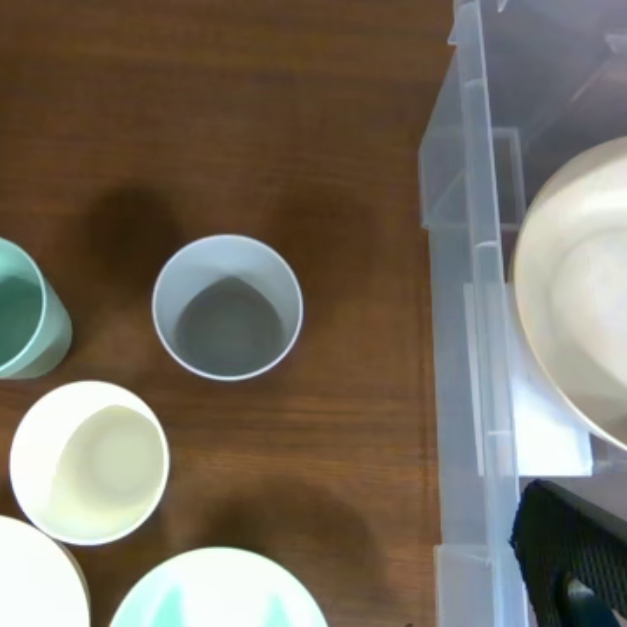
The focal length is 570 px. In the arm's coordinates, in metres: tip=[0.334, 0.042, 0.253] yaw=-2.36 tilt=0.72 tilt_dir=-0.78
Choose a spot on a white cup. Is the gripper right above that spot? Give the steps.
White cup: pixel (229, 307)
Spot straight below the gripper: (253, 480)
Error right in the picture ≈ -0.017 m
Error up in the picture ≈ 0.110 m
Picture right, in the arm's axes = (cos(yaw), sin(yaw)) = (cos(-2.36), sin(-2.36)) = (-0.710, -0.704)
Picture up, in the arm's axes = (-sin(yaw), cos(yaw)) = (0.704, -0.710)
Move = error right · picture right + error up · picture up = -0.017 · (-0.710, -0.704) + 0.110 · (0.704, -0.710) = (0.090, -0.066) m
Target = tip + move = (0.334, 0.042) + (0.090, -0.066) = (0.424, -0.024) m
Length of the move = √(0.090² + (-0.066)²) = 0.112 m
Lined up (within 0.02 m)? 0.112 ≥ 0.02, so no
